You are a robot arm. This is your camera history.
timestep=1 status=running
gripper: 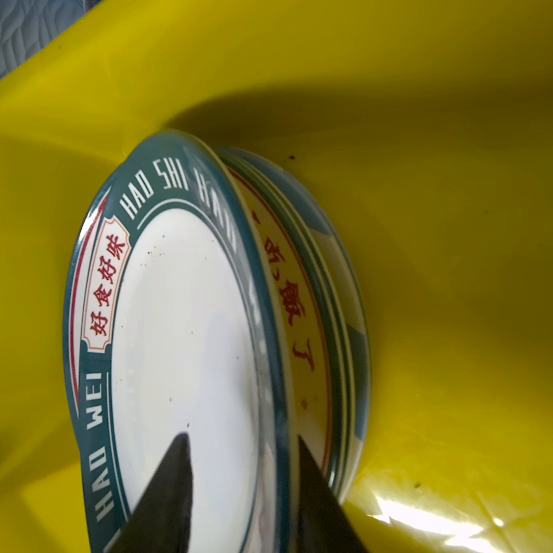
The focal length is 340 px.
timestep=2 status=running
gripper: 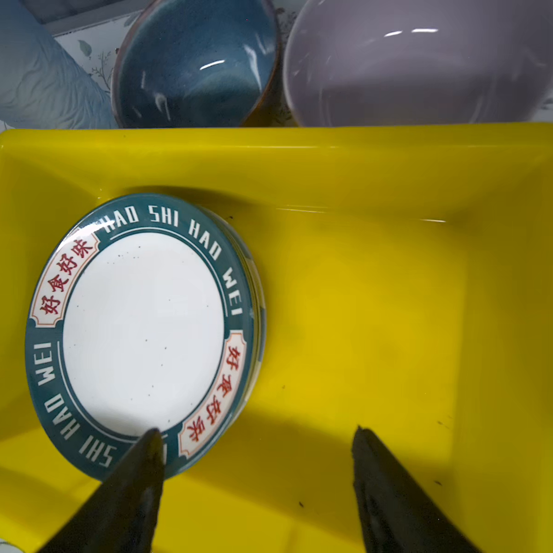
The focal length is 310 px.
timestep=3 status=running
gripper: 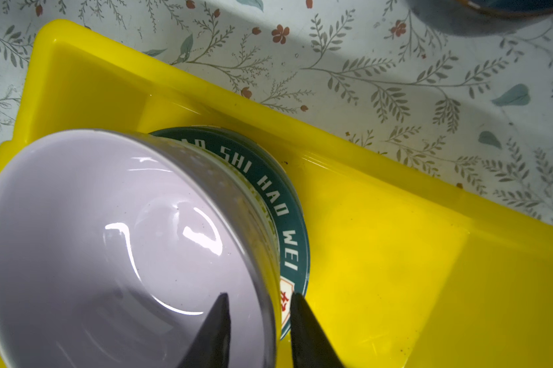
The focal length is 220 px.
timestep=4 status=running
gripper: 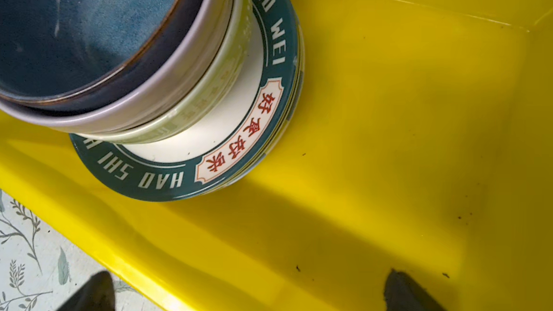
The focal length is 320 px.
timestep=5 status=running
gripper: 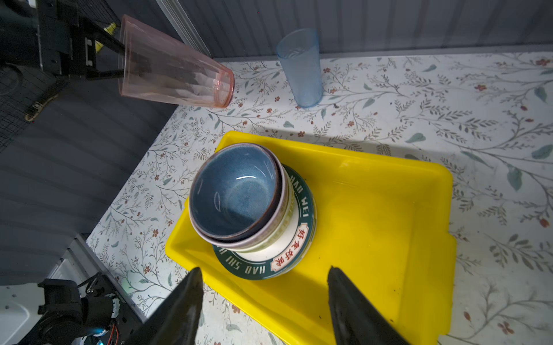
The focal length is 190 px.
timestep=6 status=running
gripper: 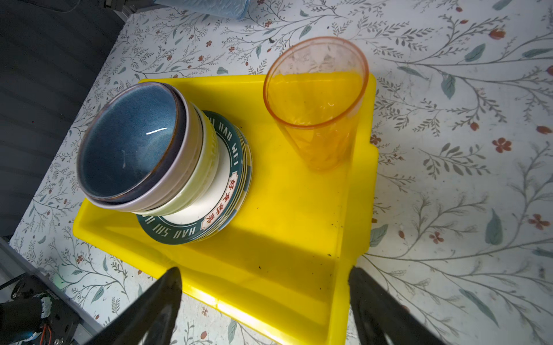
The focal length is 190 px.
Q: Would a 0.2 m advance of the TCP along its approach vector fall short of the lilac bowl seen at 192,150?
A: Nope.
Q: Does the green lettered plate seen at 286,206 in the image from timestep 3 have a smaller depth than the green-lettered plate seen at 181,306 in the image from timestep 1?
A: Nope.
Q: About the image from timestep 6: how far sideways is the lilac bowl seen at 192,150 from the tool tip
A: 0.077 m to the left.
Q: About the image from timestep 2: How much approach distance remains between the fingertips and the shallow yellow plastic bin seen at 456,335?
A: 0.107 m.
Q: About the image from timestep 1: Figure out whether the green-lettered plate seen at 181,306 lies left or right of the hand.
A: Left.
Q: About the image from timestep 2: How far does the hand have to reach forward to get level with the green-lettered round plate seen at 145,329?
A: 0.132 m.
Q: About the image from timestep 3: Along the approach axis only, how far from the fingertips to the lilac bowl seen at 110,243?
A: 0.047 m.
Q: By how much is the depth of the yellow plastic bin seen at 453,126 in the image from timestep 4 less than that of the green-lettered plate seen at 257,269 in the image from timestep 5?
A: 0.094 m.
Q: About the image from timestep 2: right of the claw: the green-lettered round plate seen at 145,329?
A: Nope.
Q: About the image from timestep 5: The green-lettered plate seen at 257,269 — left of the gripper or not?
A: Yep.
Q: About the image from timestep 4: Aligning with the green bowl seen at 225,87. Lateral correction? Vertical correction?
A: 0.014 m to the left, 0.013 m up.
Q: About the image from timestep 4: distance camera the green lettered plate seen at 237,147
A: 0.220 m.
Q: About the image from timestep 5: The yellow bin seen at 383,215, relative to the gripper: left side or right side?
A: Right.
